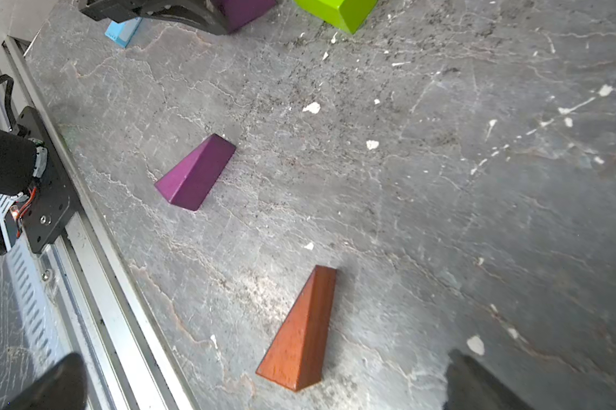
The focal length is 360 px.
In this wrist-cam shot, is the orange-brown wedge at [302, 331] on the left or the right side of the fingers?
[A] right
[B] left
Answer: [A]
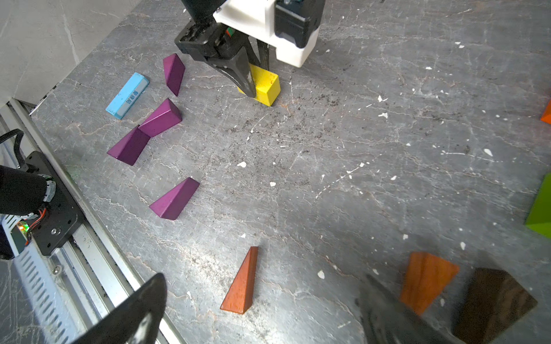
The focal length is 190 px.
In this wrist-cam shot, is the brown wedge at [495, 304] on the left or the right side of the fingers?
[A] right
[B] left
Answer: [A]
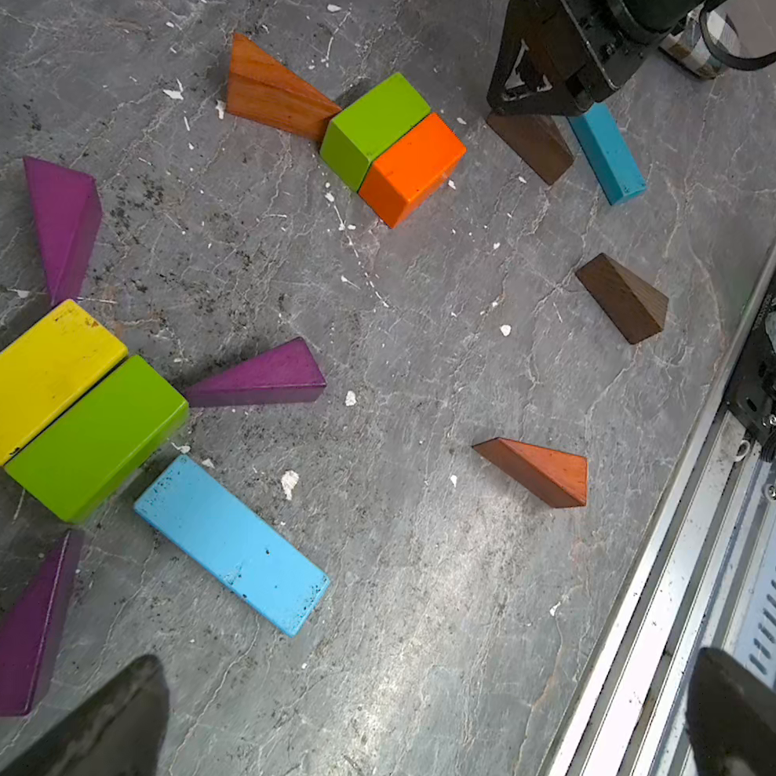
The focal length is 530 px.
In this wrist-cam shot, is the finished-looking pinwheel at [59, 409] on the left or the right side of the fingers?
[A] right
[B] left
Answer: [B]
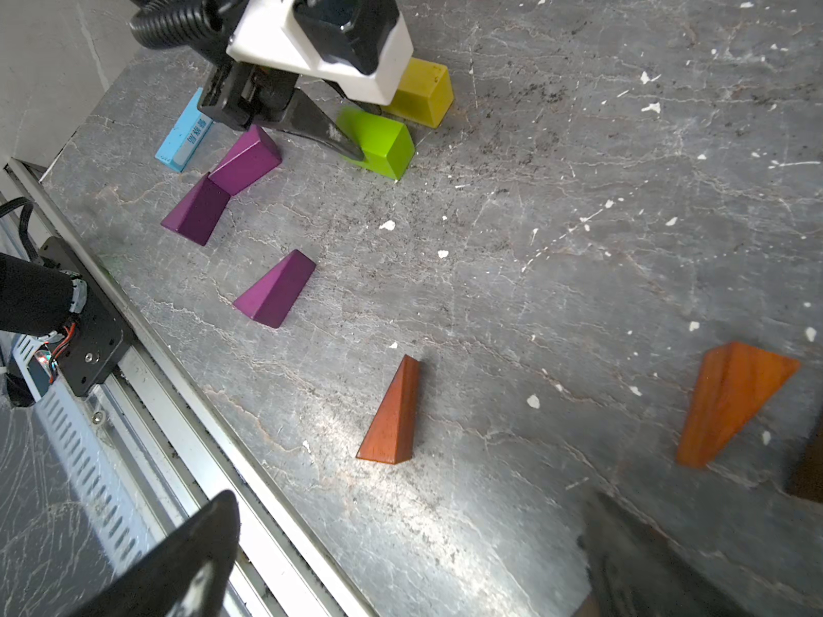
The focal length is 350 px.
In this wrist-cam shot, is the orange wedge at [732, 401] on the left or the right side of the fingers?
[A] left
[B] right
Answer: [B]
